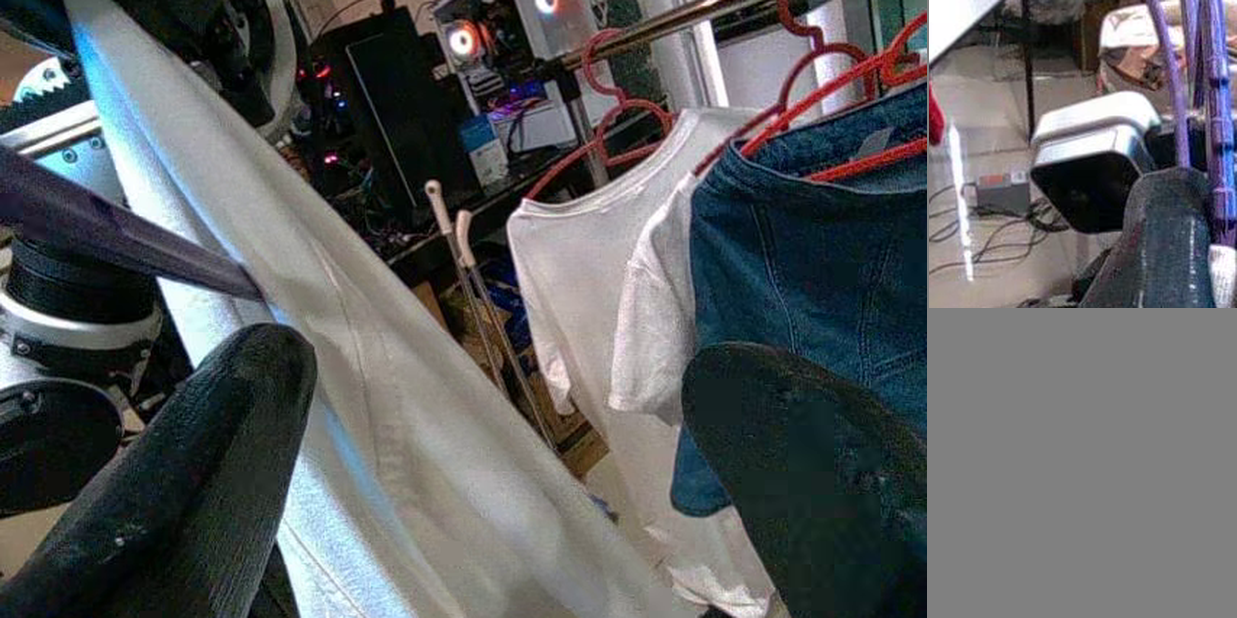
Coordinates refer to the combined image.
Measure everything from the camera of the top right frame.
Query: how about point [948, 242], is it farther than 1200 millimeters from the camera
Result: Yes
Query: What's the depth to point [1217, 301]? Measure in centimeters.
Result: Its depth is about 6.6 centimeters.
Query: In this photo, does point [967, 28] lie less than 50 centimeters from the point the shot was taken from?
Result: No
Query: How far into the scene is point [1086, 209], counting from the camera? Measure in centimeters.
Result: Its depth is about 21.5 centimeters.
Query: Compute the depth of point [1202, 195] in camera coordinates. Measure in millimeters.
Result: It's roughly 81 millimeters from the lens.
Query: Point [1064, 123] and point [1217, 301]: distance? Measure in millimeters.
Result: ~149 millimeters
